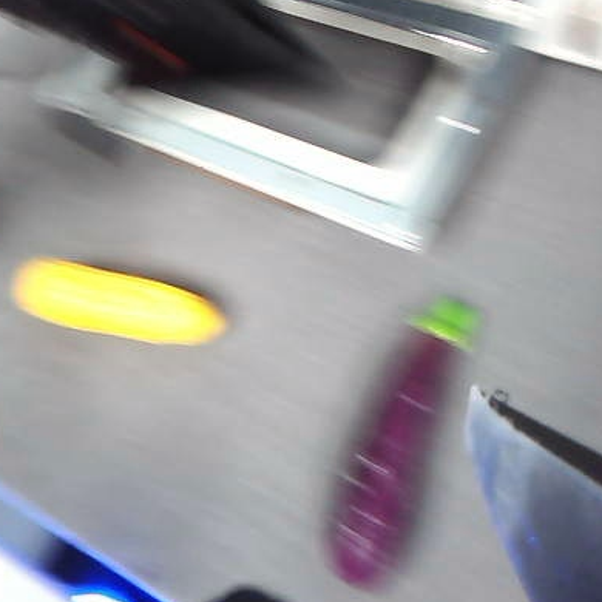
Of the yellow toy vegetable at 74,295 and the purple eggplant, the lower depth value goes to the purple eggplant.
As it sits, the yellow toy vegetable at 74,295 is 0.039 meters tall.
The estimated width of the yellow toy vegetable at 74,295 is 0.041 meters.
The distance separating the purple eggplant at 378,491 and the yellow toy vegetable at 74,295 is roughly 0.226 meters.
